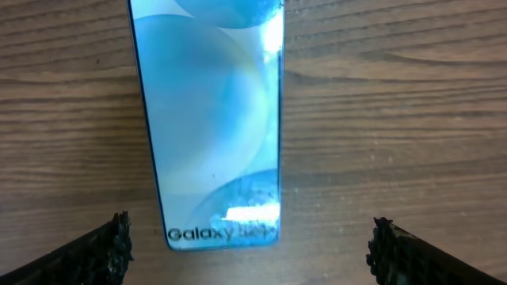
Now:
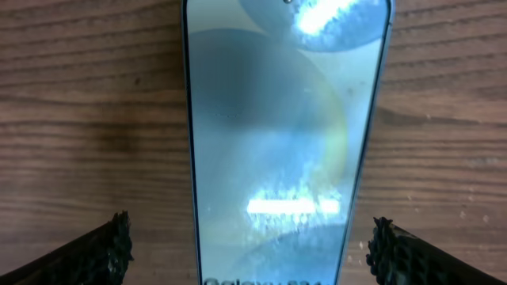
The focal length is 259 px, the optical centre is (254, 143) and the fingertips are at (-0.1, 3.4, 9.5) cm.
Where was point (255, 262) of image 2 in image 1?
[209, 208]
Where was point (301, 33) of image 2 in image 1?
[219, 15]
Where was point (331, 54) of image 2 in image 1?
[244, 30]
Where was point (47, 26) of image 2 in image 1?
[20, 20]
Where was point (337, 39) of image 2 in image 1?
[246, 18]
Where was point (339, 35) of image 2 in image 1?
[247, 15]
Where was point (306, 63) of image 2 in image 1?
[227, 38]
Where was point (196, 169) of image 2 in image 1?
[150, 130]
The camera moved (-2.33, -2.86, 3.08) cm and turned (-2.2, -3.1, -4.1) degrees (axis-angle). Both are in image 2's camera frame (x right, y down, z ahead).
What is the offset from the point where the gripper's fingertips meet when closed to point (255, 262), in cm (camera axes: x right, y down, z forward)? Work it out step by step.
Match in image 1: (209, 208)
Lens distortion: small
With the camera's turn undone = (209, 208) rotated by (2.2, 3.1, 4.1) degrees = (220, 194)
Parallax in y = 194 - 262 = -68 px
Pixels from centre = 194 - 143 = 51 px
Depth = (focal length × move down - pixels from centre × move ahead) / parallax = (259 × (-2.86) - 51 × 3.08) / (-68) = (-740.74 - 157.08) / (-68) = -897.82 / (-68) = 13.2 cm
Right of the camera = (x - centre x) × depth / focal length = (255 - 254) × 13.2 / 259 = 0.1 cm
Down from the camera = (y - centre y) × depth / focal length = (262 - 143) × 13.2 / 259 = 6.1 cm
From the fingertips = (right, down, depth) - fingertips = (0.1, 6.1, 13.2) - (-0.1, 3.4, 9.5) = (0.2, 2.7, 3.7) cm
Between the fingers? no
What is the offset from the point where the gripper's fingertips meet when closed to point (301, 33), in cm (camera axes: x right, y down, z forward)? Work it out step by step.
Match in image 1: (219, 15)
Lens distortion: small
With the camera's turn undone = (219, 15) rotated by (2.2, 3.1, 4.1) degrees = (242, 1)
Parallax in x = 242 - 301 = -59 px
Pixels from centre = 242 - 254 = -12 px
Depth = (focal length × move right - pixels from centre × move ahead) / parallax = (259 × (-2.33) - (-12) × 3.08) / (-59) = (-603.47 - (-36.96)) / (-59) = -566.51 / (-59) = 9.6 cm
Right of the camera = (x - centre x) × depth / focal length = (301 - 254) × 9.6 / 259 = 1.7 cm
Down from the camera = (y - centre y) × depth / focal length = (33 - 143) × 9.6 / 259 = -4.1 cm
From the fingertips = (right, down, depth) - fingertips = (1.7, -4.1, 9.6) - (-0.1, 3.4, 9.5) = (1.8, -7.5, 0.1) cm
Between the fingers? no
